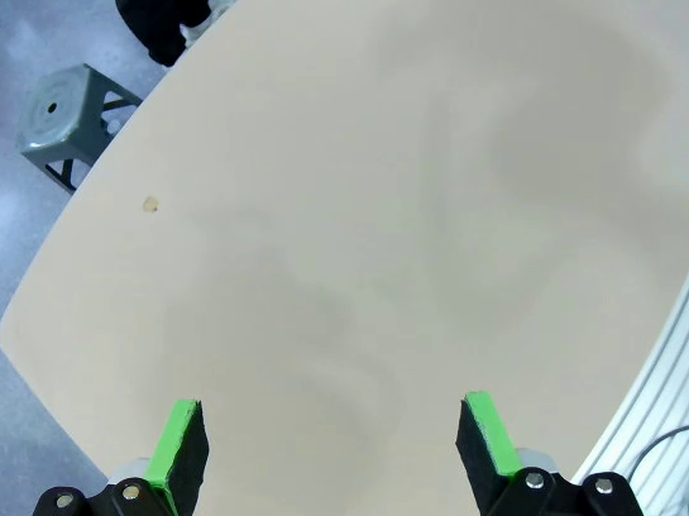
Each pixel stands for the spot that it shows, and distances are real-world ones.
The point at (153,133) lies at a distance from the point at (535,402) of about 0.473 m.
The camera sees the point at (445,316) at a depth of 0.393 m.
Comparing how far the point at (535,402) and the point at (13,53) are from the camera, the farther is the point at (13,53).
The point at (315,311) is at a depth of 0.405 m.
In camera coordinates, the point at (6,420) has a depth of 1.284 m.
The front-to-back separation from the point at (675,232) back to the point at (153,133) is 0.079 m.
